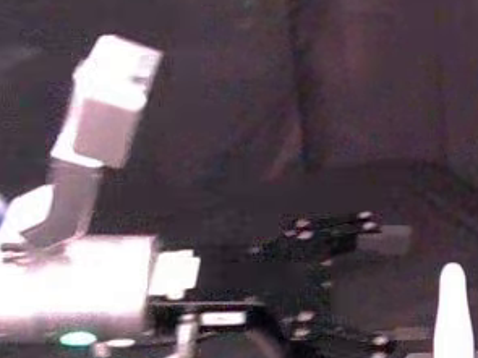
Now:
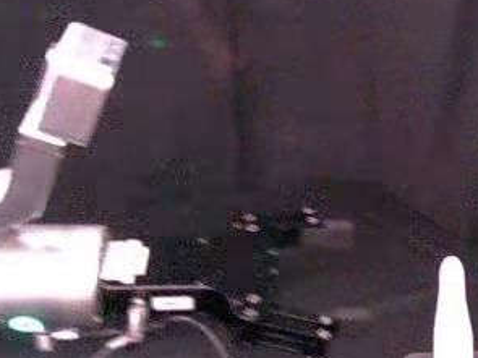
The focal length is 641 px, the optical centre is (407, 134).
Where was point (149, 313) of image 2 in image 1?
[199, 328]
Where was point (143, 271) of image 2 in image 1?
[193, 284]
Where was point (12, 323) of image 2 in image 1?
[63, 338]
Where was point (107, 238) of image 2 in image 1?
[157, 249]
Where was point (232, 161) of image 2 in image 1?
[295, 141]
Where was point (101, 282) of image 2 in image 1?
[149, 298]
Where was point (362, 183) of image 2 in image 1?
[427, 164]
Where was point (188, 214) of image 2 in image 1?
[252, 197]
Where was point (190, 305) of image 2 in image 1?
[241, 320]
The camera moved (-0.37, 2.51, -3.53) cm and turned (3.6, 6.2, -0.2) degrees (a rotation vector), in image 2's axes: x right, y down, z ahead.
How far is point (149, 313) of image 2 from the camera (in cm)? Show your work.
Match in image 1: (199, 328)
Lens distortion: small
With the camera's turn undone = (199, 328) rotated by (-3.6, -6.2, 0.2) degrees = (113, 382)
Disparity in y = 382 - 313 = 69 px
Pixels from centre = 382 - 134 = 248 px
Depth = (focal length · move down - pixels from centre · move ahead) / disparity = (641 · 2.51 - 248 · (-3.53)) / 69 = (1608.91 - (-875.44)) / 69 = 2484.35 / 69 = 36.0 cm
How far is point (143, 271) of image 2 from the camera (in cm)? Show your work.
Match in image 1: (193, 284)
Lens distortion: small
With the camera's turn undone = (193, 284) rotated by (-3.6, -6.2, 0.2) degrees = (107, 334)
Disparity in y = 334 - 271 = 63 px
Pixels from centre = 334 - 134 = 200 px
Depth = (focal length · move down - pixels from centre · move ahead) / disparity = (641 · 2.51 - 200 · (-3.53)) / 63 = (1608.91 - (-706)) / 63 = 2314.91 / 63 = 36.7 cm
